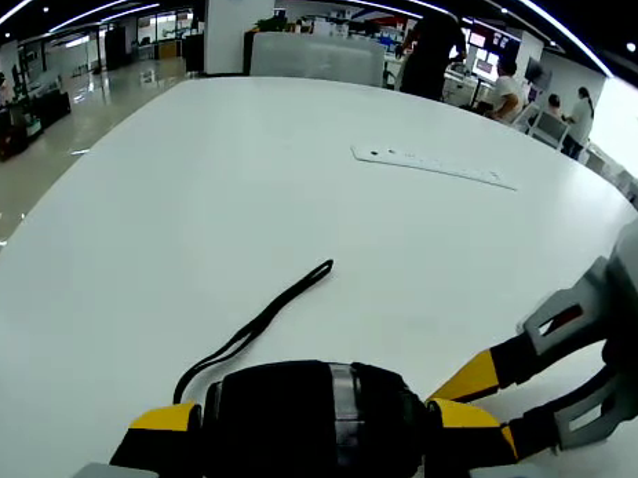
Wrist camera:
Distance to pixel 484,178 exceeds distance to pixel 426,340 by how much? ~0.233 metres
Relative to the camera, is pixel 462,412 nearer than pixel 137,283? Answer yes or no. yes
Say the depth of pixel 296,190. ~0.321 metres
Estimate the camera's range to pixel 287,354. ~0.175 metres
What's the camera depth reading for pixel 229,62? ~3.924 metres
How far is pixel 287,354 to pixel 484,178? ~0.423 metres
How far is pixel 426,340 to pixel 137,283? ~0.231 metres
